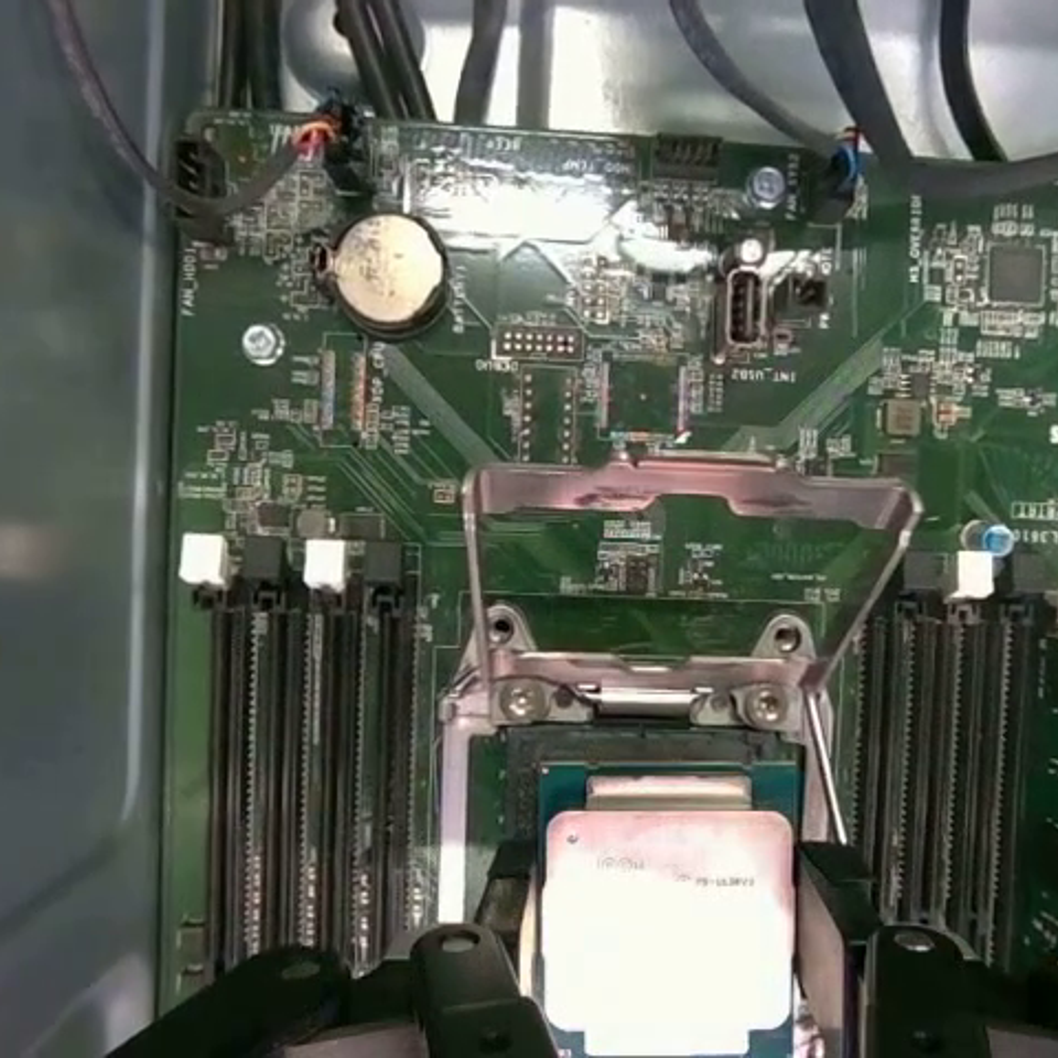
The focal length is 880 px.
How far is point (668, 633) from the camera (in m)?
0.172
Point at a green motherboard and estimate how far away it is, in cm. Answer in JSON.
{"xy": [576, 397], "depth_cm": 17.0}
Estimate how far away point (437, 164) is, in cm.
16.7
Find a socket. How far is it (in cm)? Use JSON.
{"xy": [602, 748], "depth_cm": 15.8}
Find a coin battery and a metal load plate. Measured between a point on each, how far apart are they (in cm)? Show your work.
Coin battery: pixel (389, 272), depth ≈ 16.1 cm
Metal load plate: pixel (686, 486), depth ≈ 17.2 cm
Gap across the image ≈ 6.8 cm
Depth gap = 17.2 − 16.1 = 1.1 cm
Straight-line distance = √(gap across the image² + depth gap²) = √(6.8² + 1.1²) = 6.9 cm
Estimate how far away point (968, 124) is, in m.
0.178
